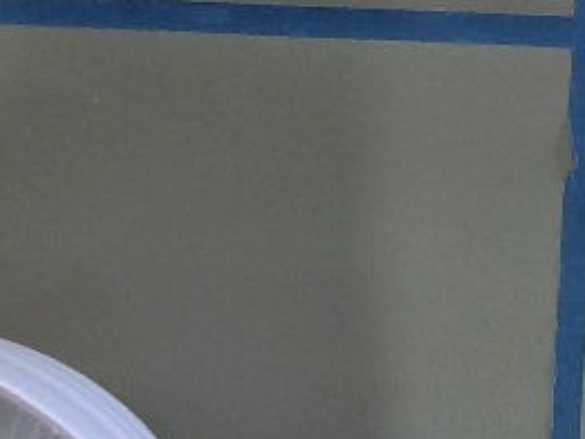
Estimate the true distance between pixel column 158, row 294 and pixel column 256, row 431.
1. 2.7 cm
2. 5.6 cm
2
Say the depth of pixel column 95, row 437.
1. 43.7 cm
2. 114.9 cm
3. 70.9 cm
4. 27.0 cm
4
Estimate depth: pixel column 158, row 294.
1. 13.9 cm
2. 22.4 cm
3. 35.9 cm
3
